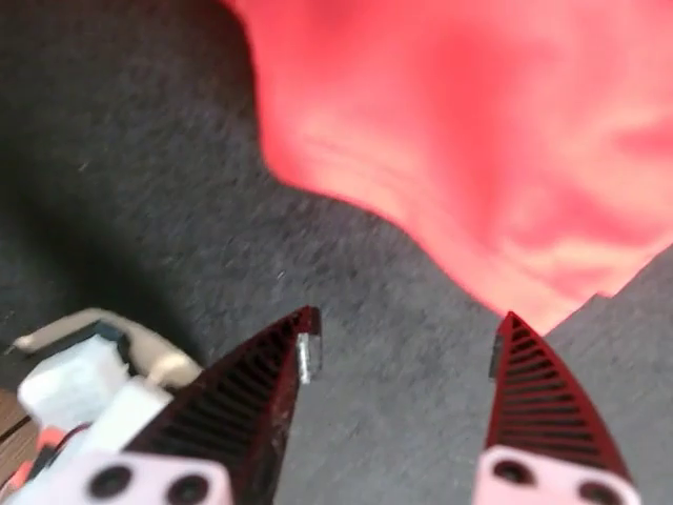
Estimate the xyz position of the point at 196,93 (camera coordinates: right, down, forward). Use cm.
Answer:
(-4.2, -4.7, 14.8)

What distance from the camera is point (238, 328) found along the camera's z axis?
19.9 cm

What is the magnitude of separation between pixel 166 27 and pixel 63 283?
12.0 cm

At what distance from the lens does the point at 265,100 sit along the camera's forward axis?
14.5 cm

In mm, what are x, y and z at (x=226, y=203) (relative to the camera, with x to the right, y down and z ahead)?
(-37, -15, 168)

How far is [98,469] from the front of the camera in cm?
7.4

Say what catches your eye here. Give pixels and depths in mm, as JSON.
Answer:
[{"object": "red shirt", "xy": [485, 137], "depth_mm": 141}]

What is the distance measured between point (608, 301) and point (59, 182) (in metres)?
0.199

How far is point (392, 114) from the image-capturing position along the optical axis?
0.140 metres

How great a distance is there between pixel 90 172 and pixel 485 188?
0.135 meters

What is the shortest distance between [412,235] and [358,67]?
5.7 cm

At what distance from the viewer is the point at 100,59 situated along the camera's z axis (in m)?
0.148

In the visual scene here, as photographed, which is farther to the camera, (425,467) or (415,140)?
(425,467)

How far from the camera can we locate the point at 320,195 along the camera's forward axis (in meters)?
0.160

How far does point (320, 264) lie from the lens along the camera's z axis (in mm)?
174

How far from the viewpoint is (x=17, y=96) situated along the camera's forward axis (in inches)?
6.24

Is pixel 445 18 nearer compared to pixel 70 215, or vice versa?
pixel 445 18

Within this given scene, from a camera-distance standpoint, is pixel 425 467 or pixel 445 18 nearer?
pixel 445 18
